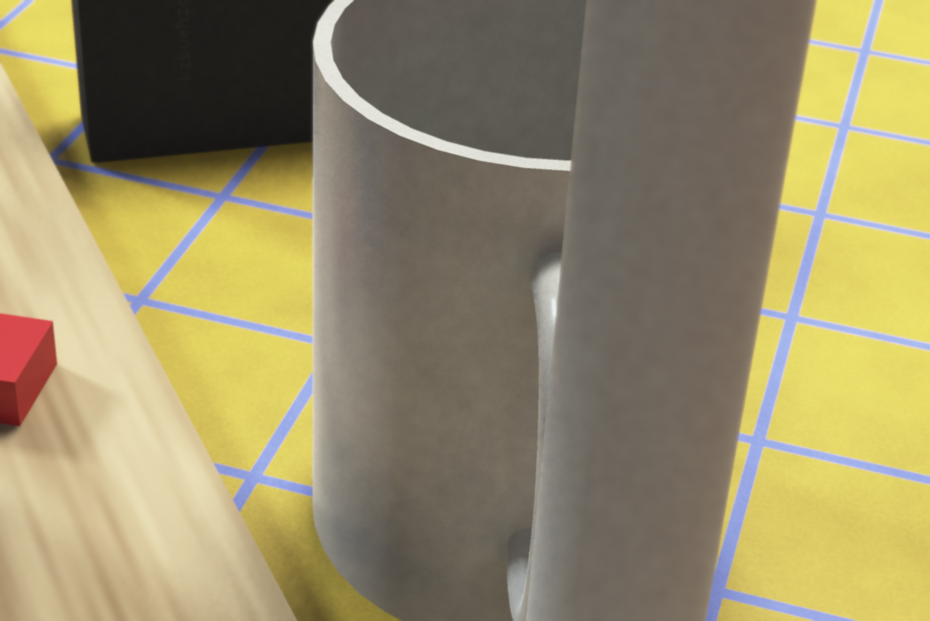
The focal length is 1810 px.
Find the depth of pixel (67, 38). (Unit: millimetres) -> 533
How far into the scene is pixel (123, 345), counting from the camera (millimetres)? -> 391
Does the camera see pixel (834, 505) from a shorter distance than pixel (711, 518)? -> No.
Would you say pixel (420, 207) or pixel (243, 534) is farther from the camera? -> pixel (243, 534)
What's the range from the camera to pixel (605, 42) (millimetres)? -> 153
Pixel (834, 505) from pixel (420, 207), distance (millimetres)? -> 136
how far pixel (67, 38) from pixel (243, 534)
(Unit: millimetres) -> 237
